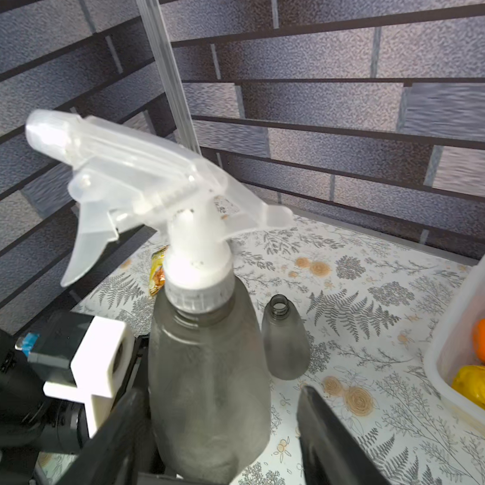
### Do we move right or left to line up with the bottle at (287, 349)?
a) right
b) left
a

### Give me the in-plane correction for aiming the gripper at the translucent white spray nozzle at (140, 180).
a) left: 1.1 in and up: 2.4 in
b) right: 1.1 in and up: 2.4 in
c) left: 1.1 in and down: 2.4 in
d) right: 1.1 in and down: 2.4 in
a

